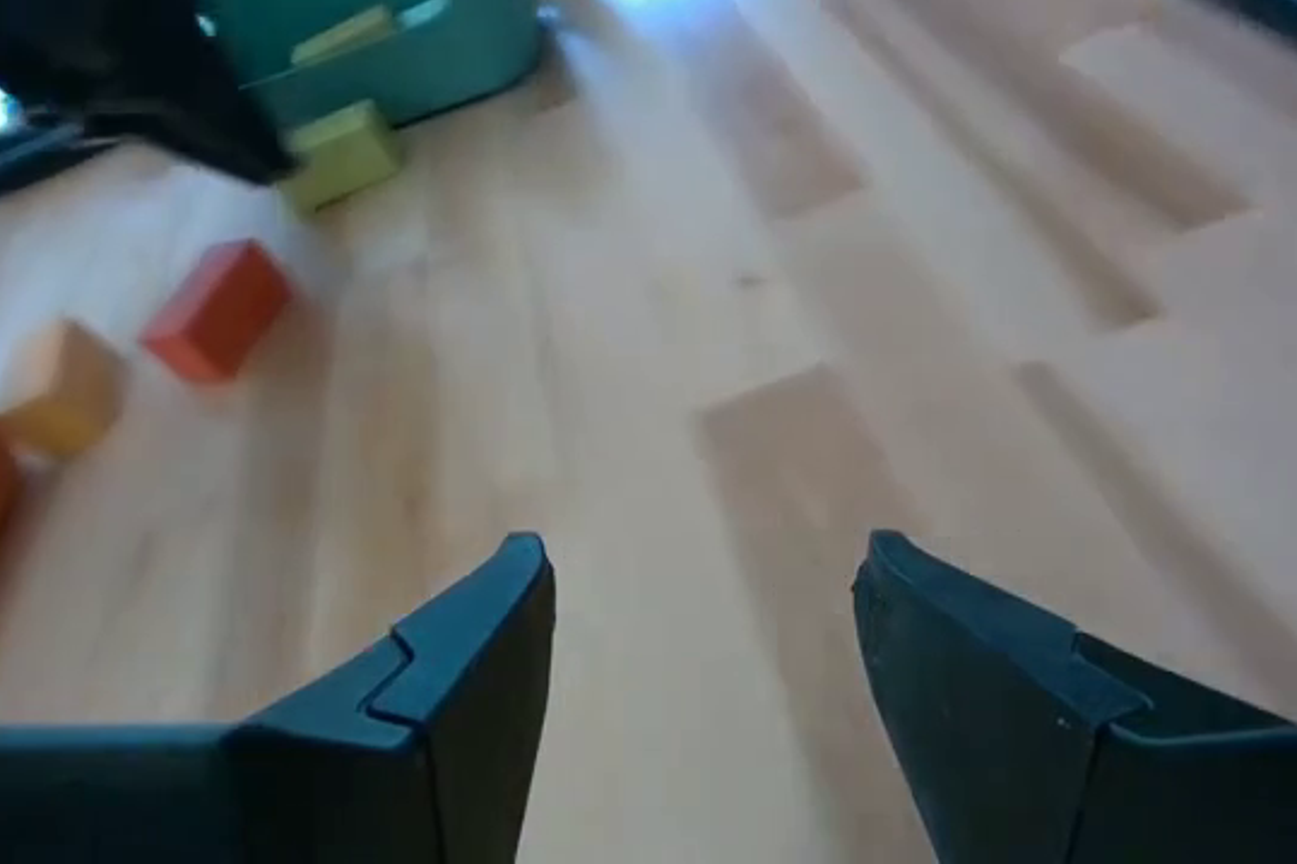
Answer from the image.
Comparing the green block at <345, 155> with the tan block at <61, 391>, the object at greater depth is the green block.
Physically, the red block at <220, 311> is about 66 millimetres in length.
